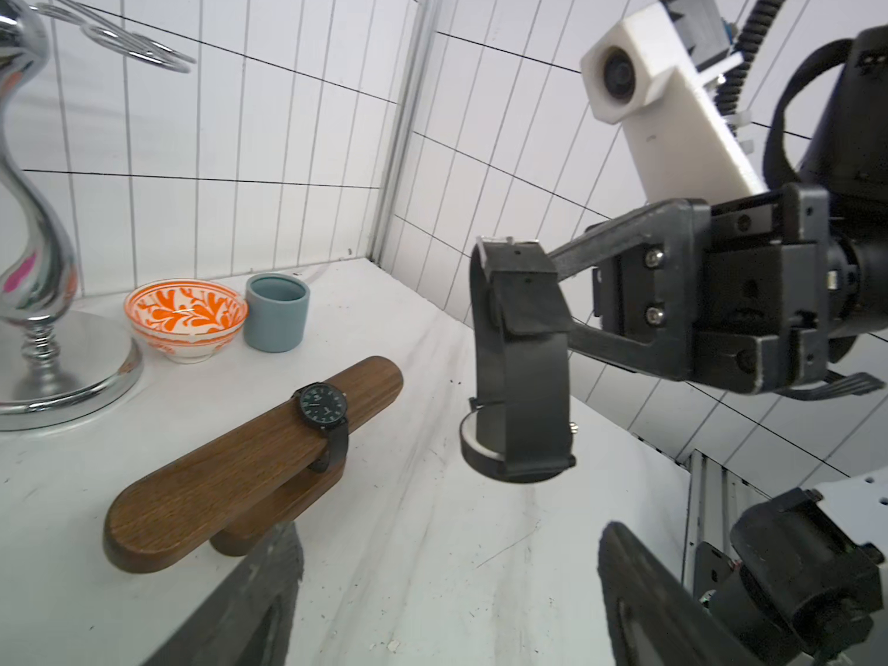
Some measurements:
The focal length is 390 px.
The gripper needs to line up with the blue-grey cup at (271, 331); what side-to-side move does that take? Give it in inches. 8.2 in left
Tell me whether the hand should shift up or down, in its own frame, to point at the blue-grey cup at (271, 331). Down
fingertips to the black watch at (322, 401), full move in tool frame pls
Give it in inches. 3.9 in left, 4.7 in down, 7.9 in forward
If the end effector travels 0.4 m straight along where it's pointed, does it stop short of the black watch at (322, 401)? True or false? False
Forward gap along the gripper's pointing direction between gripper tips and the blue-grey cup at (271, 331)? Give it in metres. About 0.363 m
